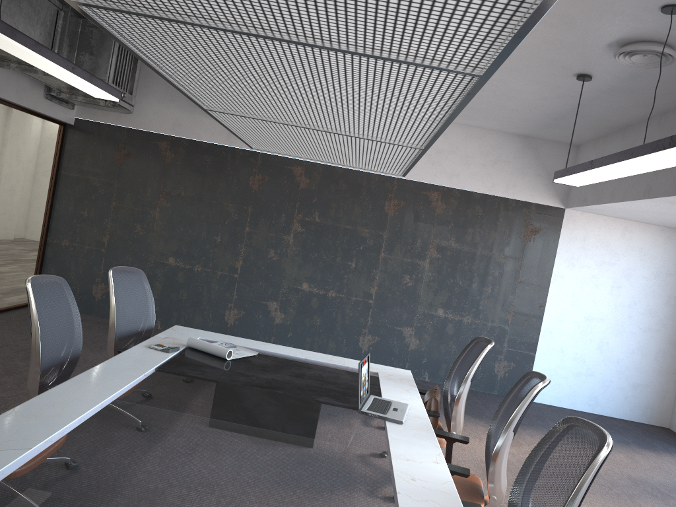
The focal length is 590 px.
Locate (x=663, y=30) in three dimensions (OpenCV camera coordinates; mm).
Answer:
(2057, -1406, 3696)

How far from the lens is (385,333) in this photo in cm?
766

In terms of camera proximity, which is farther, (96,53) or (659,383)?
(659,383)

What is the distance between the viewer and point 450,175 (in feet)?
24.8

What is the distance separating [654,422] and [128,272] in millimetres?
6836

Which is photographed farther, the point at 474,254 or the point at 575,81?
the point at 474,254

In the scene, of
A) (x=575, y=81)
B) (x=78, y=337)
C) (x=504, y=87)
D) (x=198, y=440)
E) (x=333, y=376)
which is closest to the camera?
(x=198, y=440)

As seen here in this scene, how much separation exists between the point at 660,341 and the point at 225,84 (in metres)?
6.97

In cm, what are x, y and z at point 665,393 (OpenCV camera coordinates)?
(423, 181, 757)

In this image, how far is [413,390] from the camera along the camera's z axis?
4011 mm

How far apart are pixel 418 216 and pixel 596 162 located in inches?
144

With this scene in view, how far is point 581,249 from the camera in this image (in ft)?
24.7

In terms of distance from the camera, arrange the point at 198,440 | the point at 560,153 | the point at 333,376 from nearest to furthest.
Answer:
the point at 198,440 < the point at 333,376 < the point at 560,153

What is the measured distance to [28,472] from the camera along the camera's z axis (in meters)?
1.97

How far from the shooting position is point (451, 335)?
763cm

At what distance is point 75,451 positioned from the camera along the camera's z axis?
2.18m

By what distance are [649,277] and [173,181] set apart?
247 inches

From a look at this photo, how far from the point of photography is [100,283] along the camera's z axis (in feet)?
25.5

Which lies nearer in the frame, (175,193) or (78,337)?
(78,337)

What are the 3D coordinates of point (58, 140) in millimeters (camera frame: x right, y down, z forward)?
(-3646, -1468, 7634)

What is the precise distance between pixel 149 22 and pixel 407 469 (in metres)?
2.08

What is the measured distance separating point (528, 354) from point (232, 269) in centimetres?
402

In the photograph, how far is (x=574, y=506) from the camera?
2079 mm
